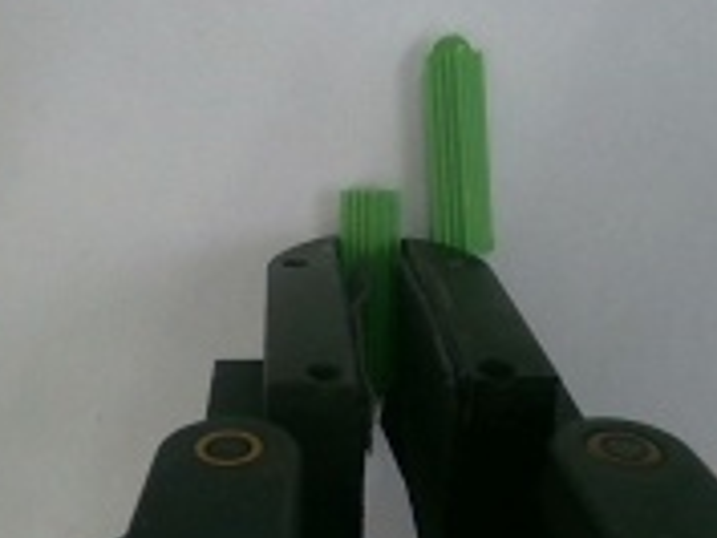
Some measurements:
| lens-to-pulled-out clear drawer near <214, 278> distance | No pulled-out clear drawer visible. |
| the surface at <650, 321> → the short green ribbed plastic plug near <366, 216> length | 0.04 metres. |
